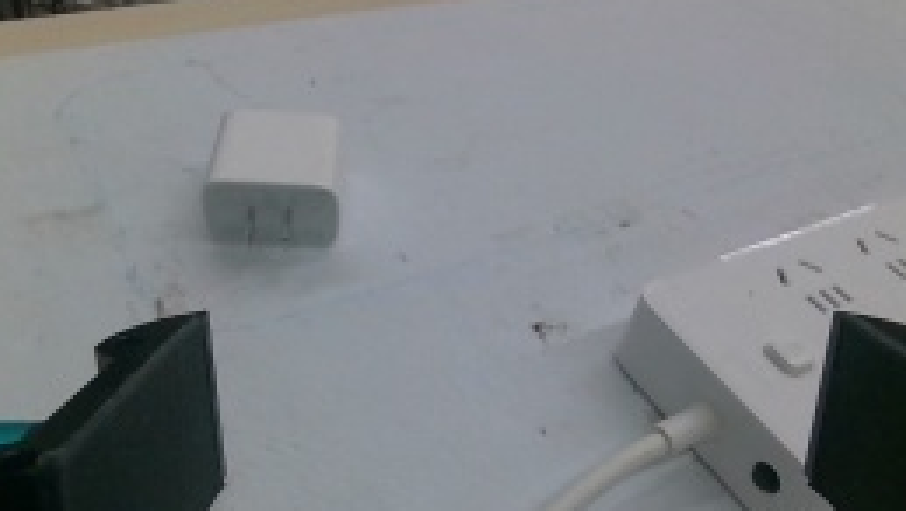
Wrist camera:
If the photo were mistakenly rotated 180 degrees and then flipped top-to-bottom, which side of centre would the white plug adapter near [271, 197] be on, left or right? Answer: Right.
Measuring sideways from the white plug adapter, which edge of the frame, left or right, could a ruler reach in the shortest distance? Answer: Left.
